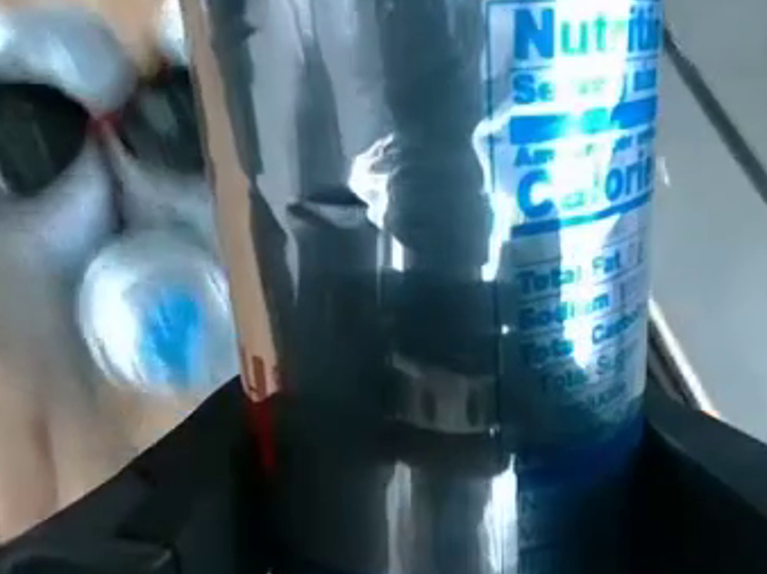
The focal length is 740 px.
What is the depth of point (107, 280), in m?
0.218
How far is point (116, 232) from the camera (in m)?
0.238
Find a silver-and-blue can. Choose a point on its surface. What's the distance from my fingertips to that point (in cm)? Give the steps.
Where the fingertips would meet: pixel (460, 399), depth ≈ 10.9 cm
Silver-and-blue can: pixel (432, 207), depth ≈ 6.9 cm
Ahead = object depth - fingertip depth = 6.9 - 10.9 = -4.0 cm
Right of the fingertips ≈ -0.7 cm
Down from the fingertips ≈ -2.5 cm
Straight-line distance = sqrt(ahead^2 + right^2 + down^2) = sqrt((-4.0)^2 + (-0.7)^2 + (-2.5)^2) = 4.8 cm
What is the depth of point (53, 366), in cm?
28.1
